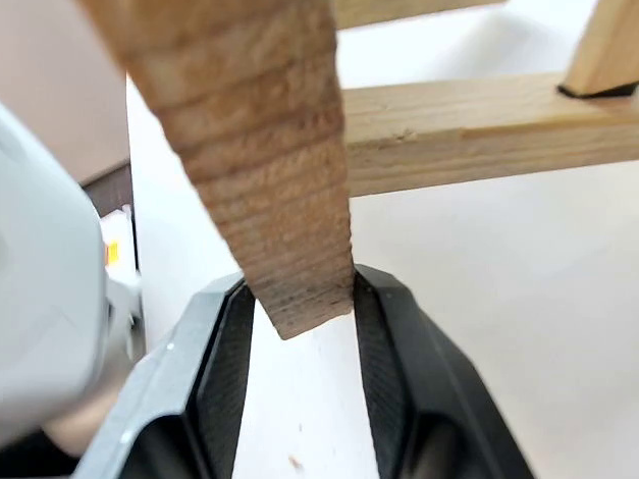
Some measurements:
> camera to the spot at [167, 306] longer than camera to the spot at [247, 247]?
Yes
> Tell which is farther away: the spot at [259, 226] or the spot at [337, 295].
The spot at [337, 295], I'd say.
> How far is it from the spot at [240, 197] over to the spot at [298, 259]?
Somewhere around 0.022 metres.
